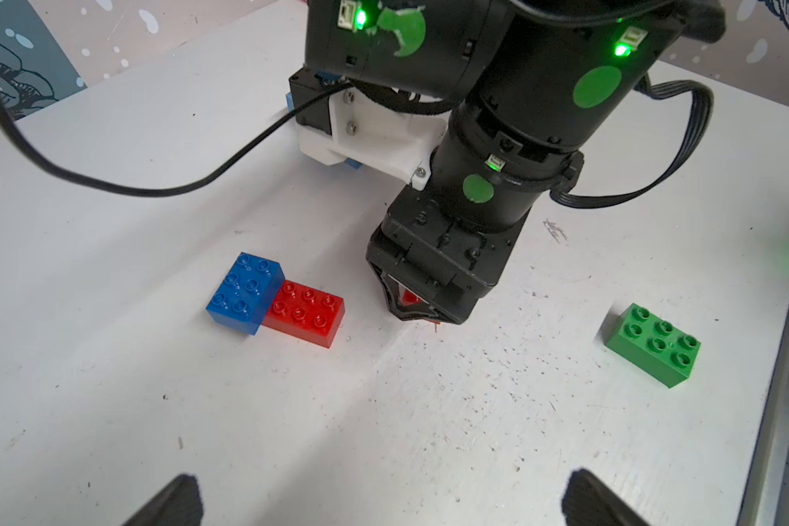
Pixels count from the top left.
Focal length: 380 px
Which way should the joined blue brick near column 240, row 304 slide to get farther from the centre of the photo, left or right? left
Rotate the picture 90 degrees clockwise: which edge, bottom or top, is the joined blue brick near column 240, row 304 now closer to? top
